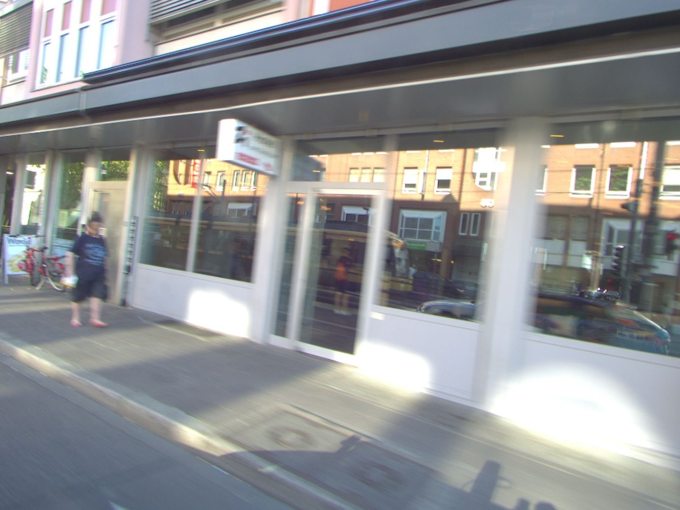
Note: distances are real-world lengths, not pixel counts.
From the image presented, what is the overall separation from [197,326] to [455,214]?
8.09 m

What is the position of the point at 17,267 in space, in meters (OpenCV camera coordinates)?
(-7.26, 0.28, 9.21)

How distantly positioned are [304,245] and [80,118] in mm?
4679

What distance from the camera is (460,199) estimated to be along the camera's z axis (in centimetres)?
1023

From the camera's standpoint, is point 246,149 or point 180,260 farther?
point 180,260

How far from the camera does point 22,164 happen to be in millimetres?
10286

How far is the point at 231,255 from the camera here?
8.47 metres

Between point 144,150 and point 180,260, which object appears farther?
point 180,260

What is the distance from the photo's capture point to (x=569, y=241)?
36.2ft

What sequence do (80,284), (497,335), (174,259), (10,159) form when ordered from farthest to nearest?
(10,159)
(174,259)
(80,284)
(497,335)

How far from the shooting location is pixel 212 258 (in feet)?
30.9

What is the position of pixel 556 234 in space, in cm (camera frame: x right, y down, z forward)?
(570, -51, 1127)

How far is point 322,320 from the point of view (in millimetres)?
10689

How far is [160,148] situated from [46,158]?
3.81m

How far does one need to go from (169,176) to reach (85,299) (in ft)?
10.2

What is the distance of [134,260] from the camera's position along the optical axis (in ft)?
25.4

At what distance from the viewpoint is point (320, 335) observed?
8.06 metres

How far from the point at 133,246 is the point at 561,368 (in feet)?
23.2

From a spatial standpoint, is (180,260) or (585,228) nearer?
(180,260)

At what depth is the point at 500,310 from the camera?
4.42m

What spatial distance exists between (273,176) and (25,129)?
19.5 ft

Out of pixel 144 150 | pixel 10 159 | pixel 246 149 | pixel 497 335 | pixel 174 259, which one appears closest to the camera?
pixel 497 335

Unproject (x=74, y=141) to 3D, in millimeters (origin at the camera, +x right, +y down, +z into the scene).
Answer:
(-5066, -2071, 7889)
